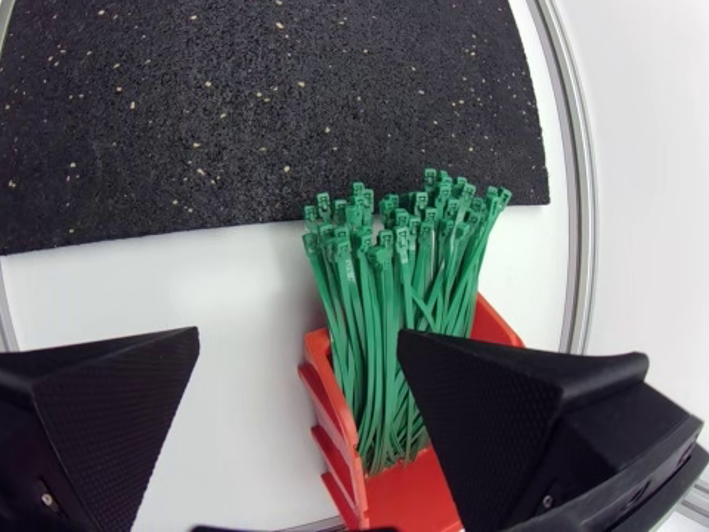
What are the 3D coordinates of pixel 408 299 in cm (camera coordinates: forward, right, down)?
(21.0, 3.4, 2.1)

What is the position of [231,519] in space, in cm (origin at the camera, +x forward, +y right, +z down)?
(28.0, -12.3, 29.0)

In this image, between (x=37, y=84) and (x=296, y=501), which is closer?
(x=37, y=84)

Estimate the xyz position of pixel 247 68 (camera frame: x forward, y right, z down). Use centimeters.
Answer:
(21.7, -7.8, -15.3)

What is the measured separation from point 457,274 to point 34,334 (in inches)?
13.30

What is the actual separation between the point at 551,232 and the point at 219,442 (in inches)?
18.51

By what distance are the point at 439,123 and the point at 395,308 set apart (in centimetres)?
18.9

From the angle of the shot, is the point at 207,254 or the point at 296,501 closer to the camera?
the point at 207,254

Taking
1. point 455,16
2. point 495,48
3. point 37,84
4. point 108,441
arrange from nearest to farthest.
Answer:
point 108,441
point 37,84
point 455,16
point 495,48

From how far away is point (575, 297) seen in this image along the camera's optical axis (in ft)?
1.448

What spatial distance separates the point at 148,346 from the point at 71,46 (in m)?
0.273

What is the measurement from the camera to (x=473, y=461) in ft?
0.222

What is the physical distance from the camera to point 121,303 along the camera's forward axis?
0.212 metres

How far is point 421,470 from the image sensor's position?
0.318m

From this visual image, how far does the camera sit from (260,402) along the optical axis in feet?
0.895

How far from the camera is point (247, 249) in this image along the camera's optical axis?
0.248m

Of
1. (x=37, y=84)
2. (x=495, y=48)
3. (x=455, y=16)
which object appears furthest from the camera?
(x=495, y=48)

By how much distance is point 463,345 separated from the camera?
0.079m

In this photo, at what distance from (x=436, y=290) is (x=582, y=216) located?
1.154ft

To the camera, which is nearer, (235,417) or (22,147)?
(22,147)

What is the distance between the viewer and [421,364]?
9.7cm

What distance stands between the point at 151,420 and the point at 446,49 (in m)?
0.377

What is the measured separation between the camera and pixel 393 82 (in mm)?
269
